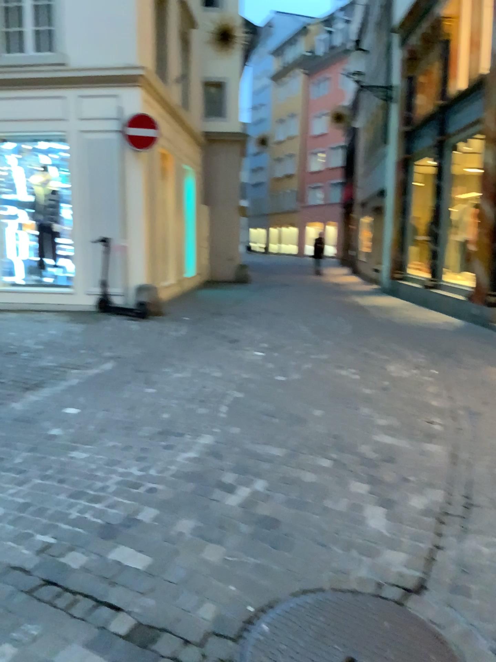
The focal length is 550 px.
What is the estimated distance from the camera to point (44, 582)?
81.3 inches

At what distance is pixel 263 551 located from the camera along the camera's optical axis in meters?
2.31

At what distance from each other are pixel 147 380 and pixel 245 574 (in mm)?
2812

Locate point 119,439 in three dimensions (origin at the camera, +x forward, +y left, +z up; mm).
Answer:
(3451, 801, -724)

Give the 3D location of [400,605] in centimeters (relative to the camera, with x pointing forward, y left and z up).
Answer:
(201, -56, -102)

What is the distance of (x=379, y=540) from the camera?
7.87 ft

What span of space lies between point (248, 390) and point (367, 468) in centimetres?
154

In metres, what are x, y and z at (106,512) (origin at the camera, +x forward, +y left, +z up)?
(2.56, 0.66, -0.87)

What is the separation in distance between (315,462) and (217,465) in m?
0.56

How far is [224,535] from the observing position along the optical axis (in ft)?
7.90

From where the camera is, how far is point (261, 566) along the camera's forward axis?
2.21m

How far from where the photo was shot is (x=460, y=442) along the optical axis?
351 centimetres

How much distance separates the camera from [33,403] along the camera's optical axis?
13.9 ft

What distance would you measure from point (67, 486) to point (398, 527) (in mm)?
1642

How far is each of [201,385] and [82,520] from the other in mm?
2178

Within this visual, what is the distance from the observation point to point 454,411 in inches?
161

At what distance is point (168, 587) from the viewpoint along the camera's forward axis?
6.78 feet
